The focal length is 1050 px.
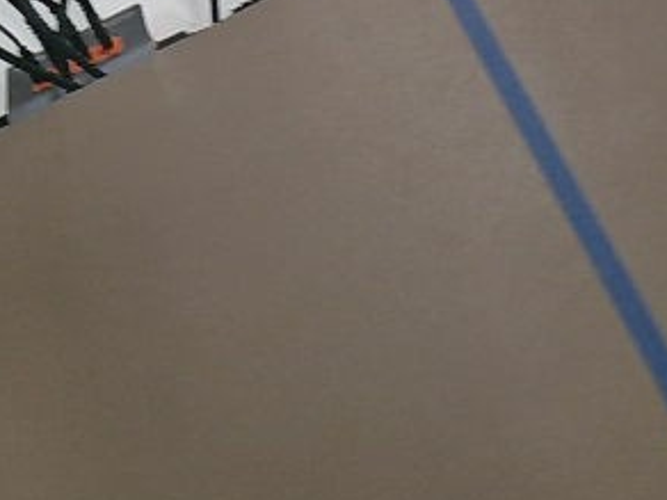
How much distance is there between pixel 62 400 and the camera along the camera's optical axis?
1.445 feet

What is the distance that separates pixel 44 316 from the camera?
457mm

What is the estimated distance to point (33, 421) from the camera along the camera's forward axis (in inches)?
17.29

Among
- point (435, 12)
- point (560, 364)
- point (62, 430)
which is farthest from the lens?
point (435, 12)

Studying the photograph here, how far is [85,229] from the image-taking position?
0.469m

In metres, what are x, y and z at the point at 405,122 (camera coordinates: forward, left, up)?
(0.458, -0.030, 0.055)

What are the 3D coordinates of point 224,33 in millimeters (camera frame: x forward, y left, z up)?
(494, 51, 103)

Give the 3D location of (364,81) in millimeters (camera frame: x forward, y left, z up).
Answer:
(470, -13, 75)

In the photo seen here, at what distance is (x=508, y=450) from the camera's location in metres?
0.399

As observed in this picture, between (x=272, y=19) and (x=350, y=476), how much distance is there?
21.5 centimetres

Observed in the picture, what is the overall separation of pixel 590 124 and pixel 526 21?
2.25 inches

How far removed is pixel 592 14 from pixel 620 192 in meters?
0.083

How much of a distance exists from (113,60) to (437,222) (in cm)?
24.2

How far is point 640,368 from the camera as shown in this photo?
40.2 cm

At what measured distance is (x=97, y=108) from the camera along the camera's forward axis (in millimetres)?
492

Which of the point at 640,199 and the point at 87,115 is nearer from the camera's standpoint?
the point at 640,199

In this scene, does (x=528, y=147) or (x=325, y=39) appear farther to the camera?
(x=325, y=39)

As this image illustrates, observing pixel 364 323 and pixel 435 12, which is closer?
pixel 364 323

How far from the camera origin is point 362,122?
46.2 cm

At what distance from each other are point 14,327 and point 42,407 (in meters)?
0.041

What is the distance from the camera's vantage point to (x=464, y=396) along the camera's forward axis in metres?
0.409

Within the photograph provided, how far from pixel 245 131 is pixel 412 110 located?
0.244 ft

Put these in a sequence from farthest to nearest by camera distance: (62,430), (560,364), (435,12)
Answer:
(435,12) → (62,430) → (560,364)
